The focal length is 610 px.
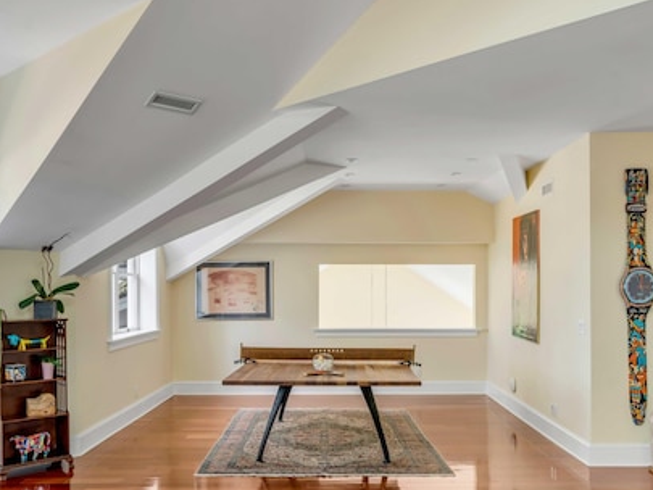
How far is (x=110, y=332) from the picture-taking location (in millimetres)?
5582

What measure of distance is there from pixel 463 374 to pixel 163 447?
13.3 feet

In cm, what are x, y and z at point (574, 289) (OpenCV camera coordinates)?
(197, 35, 480)

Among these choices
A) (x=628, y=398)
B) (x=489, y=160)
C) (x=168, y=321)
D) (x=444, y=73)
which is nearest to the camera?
(x=444, y=73)

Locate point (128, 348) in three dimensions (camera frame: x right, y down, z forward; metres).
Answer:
(-1.96, 1.03, 6.00)

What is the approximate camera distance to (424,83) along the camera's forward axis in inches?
132

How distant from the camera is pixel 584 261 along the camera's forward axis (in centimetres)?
463

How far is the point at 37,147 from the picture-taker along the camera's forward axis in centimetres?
373

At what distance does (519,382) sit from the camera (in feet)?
20.5

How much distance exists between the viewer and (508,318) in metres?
6.75

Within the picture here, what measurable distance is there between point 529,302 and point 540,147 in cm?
162

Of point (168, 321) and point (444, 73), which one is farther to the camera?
point (168, 321)

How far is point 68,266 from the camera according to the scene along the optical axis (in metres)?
4.84

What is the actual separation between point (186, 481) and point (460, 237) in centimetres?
461

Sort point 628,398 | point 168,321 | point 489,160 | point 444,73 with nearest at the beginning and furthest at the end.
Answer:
1. point 444,73
2. point 628,398
3. point 489,160
4. point 168,321

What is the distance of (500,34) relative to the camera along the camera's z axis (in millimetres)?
2806

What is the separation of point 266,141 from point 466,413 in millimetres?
3866

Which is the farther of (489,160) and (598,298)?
(489,160)

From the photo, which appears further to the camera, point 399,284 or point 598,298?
point 399,284

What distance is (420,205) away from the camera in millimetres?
7543

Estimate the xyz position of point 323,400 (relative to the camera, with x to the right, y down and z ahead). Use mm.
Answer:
(-38, 1830, 7064)

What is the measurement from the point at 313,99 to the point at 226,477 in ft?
8.56

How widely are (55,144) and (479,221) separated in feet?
17.3
